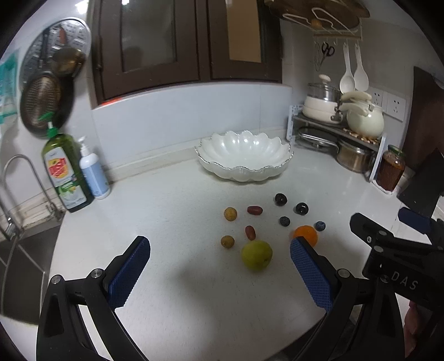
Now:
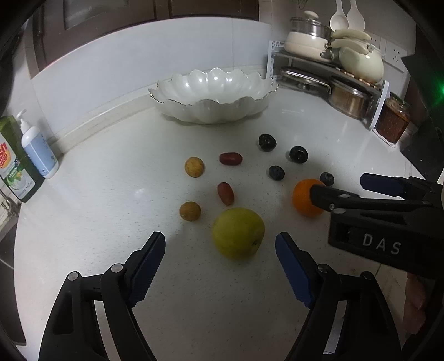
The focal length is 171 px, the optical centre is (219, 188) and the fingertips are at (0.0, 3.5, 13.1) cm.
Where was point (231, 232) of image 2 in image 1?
[252, 252]
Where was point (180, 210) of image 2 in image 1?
[221, 240]
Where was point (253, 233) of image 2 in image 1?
[265, 253]
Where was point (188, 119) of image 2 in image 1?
[225, 177]
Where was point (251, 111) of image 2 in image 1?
[272, 174]
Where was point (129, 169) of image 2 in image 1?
[179, 208]
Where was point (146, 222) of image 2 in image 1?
[195, 245]
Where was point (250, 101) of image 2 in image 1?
[271, 169]
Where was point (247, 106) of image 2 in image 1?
[269, 172]
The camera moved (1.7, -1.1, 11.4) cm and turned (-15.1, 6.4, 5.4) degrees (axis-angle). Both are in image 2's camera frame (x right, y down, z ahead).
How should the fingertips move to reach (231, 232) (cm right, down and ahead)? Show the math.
Same point in image 1: (252, 252)
Lens distortion: too large to triangulate
Depth by eye ≈ 13.5 cm
Right of the camera = (x − centre x) × depth / focal length = (231 − 219) × 13.5 / 171 = 0.9 cm
Down from the camera = (y − centre y) × depth / focal length = (232 − 188) × 13.5 / 171 = 3.5 cm
From the fingertips = (right, down, depth) − fingertips = (0.9, 3.5, 13.5) − (0.0, 3.5, 13.1) = (0.9, 0.0, 0.4) cm
Between the fingers? yes
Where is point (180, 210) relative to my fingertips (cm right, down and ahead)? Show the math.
Same point in image 1: (221, 240)
Lens distortion: small
With the camera's turn undone = (221, 240) rotated by (15.1, -6.4, -5.4) degrees = (205, 194)
Parallax in x = 205 − 180 = 25 px
Pixels from centre = 205 − 219 = -14 px
Depth = (focal length × move right − pixels from centre × move ahead) / parallax = (171 × 1.7 − (-14) × 11.4) / 25 = (290.7 − (-159.6)) / 25 = 450.3 / 25 = 18.0 cm
Right of the camera ≈ -4.3 cm
Down from the camera ≈ 2.4 cm
From the fingertips = (right, down, depth) − fingertips = (-4.3, 2.4, 18.0) − (0.0, 3.5, 13.1) = (-4.3, -1.1, 4.9) cm
Between the fingers? no
